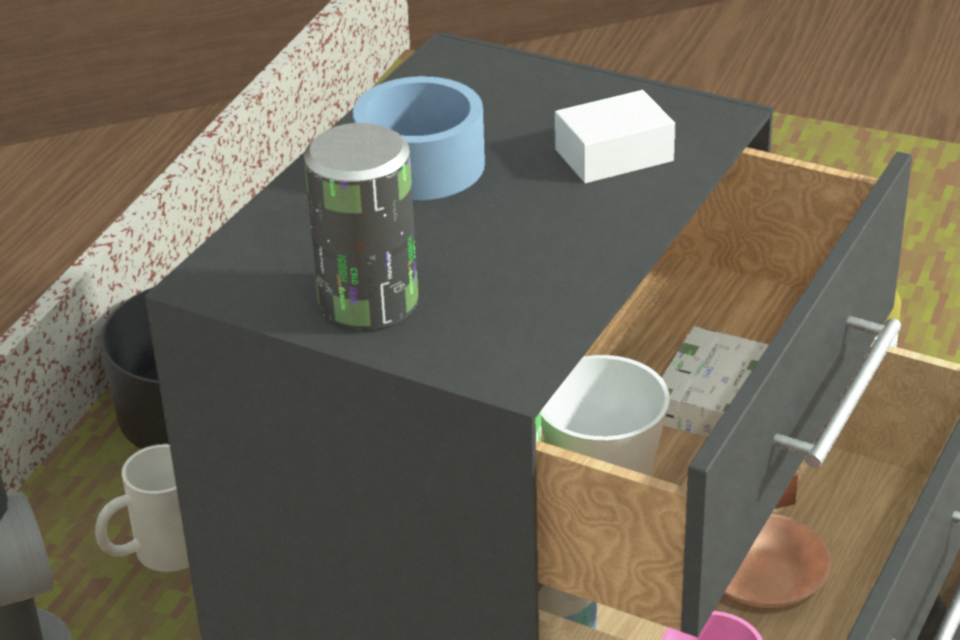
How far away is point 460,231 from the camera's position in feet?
4.42

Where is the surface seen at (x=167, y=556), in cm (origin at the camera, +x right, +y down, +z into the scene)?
(-27.8, 21.0, 172.3)

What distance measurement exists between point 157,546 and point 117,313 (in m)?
0.28

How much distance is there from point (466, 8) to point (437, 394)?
9.805 ft

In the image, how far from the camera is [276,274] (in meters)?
1.31

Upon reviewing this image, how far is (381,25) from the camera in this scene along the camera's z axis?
241.1 cm

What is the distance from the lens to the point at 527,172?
1.41 meters

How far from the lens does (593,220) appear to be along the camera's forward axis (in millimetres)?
1354

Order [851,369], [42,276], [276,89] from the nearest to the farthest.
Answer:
[851,369] < [276,89] < [42,276]

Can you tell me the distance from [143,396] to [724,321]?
0.60m

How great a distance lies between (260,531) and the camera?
137.7cm

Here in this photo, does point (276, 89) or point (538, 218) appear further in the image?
point (276, 89)

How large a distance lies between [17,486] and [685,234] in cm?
69.8

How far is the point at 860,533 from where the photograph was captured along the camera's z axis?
1.52m

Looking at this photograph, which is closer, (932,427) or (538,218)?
(538,218)

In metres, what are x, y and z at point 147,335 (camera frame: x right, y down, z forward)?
(-0.334, 0.016, 1.944)

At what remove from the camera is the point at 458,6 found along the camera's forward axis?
13.467 ft
